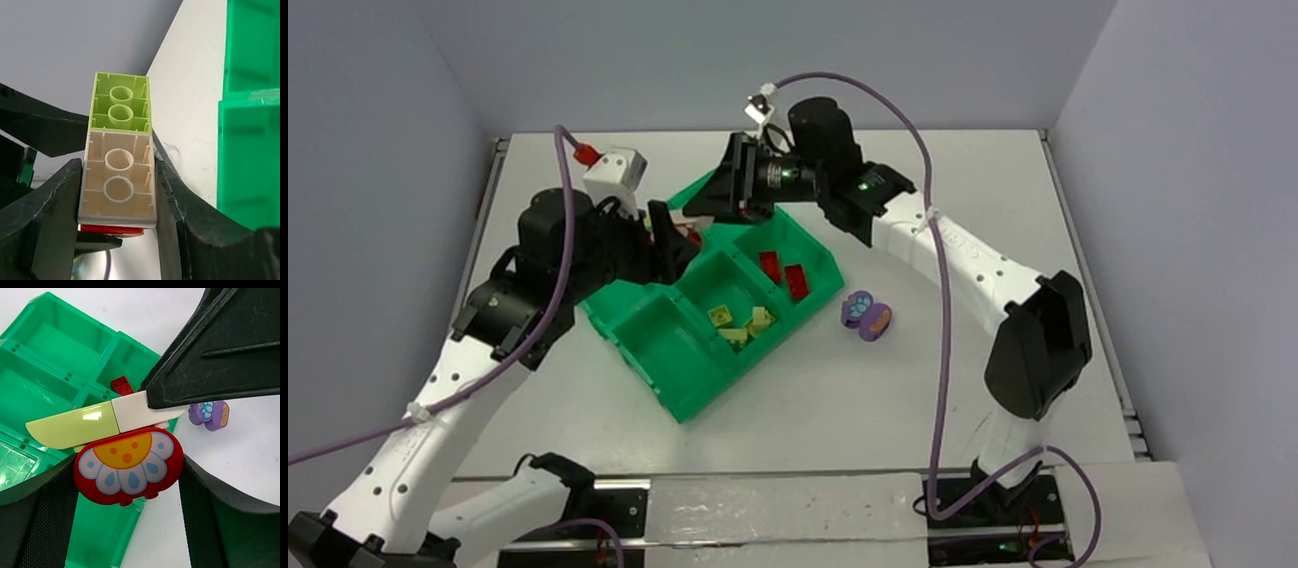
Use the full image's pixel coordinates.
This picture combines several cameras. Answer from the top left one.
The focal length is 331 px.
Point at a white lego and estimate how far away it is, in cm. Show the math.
Location: (118, 181)
Edge pixels: (85, 147), (153, 152)
Size in pixels = sqrt((153 - 85)**2 + (152 - 147)**2) = 68 px
Actual size ~ 3.2 cm
Depth = focal length * actual size / size in pixels = 331 * 3.2 / 68 = 15.6 cm
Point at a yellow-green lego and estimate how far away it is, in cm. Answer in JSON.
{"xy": [123, 102], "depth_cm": 17.7}
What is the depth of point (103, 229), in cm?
14.5
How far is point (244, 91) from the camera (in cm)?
39.9
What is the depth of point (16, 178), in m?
0.233
